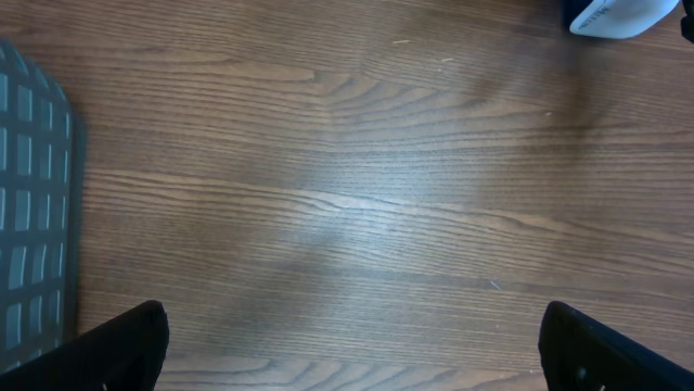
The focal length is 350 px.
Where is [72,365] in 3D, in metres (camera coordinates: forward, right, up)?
(0.062, -0.050, -0.030)

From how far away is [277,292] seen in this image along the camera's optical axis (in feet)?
1.11

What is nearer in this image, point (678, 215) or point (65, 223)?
point (65, 223)

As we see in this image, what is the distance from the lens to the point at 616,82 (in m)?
0.40

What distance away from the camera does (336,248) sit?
1.138 ft

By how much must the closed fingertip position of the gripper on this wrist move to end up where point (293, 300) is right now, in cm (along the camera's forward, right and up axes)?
(24.3, -5.3, -6.5)

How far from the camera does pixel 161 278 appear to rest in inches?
12.82

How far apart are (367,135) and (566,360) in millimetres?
299

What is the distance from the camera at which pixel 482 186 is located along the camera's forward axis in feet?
1.22

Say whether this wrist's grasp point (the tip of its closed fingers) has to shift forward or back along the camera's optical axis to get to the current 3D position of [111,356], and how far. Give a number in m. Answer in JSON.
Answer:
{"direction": "back", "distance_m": 0.026}

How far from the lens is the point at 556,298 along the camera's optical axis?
370mm

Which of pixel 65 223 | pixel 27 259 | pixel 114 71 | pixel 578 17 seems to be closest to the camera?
pixel 27 259

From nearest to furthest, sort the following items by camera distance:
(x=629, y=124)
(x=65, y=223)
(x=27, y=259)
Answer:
(x=27, y=259) → (x=65, y=223) → (x=629, y=124)

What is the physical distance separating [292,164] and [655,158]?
41.0 centimetres

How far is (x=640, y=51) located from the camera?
0.41 meters

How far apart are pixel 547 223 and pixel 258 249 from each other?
0.30m

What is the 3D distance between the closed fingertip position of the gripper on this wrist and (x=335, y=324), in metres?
0.26

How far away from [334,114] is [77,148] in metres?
0.24

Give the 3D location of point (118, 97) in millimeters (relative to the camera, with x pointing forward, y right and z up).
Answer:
(334, -221, 95)

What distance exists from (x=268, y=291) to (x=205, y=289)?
0.191 ft

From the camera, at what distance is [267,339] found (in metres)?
0.33

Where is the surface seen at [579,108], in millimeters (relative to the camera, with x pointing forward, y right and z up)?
(392, 258, 100)

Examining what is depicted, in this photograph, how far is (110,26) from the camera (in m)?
0.34

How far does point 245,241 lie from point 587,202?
36.5 cm

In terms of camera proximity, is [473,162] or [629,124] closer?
[473,162]

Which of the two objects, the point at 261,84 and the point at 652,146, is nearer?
the point at 261,84

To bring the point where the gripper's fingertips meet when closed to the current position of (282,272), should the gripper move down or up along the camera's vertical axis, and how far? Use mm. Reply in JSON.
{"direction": "down", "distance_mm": 38}
